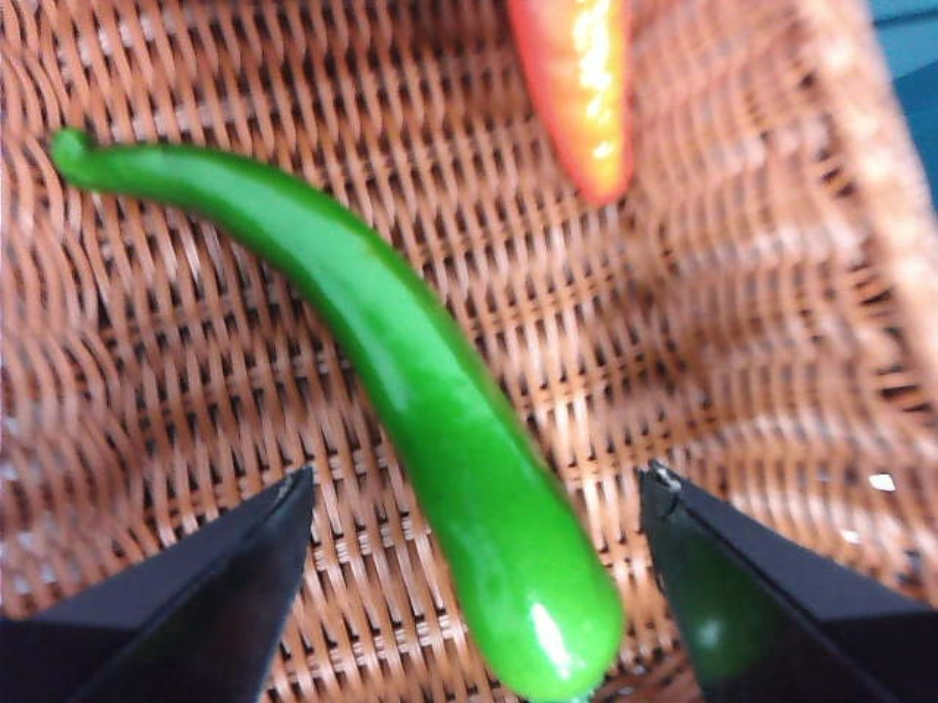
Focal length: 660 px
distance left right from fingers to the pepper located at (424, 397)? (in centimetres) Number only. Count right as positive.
-1.2
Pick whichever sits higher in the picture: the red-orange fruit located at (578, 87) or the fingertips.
the red-orange fruit located at (578, 87)
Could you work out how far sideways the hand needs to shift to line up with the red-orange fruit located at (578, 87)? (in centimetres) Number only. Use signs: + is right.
2.3
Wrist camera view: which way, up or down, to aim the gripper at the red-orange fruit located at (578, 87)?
up
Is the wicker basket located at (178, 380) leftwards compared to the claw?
yep
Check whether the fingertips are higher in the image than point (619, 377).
nope
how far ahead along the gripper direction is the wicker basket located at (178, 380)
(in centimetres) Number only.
3.8
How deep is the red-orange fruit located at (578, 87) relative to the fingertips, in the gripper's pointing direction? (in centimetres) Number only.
5.2
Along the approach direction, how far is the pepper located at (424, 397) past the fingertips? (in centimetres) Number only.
1.3
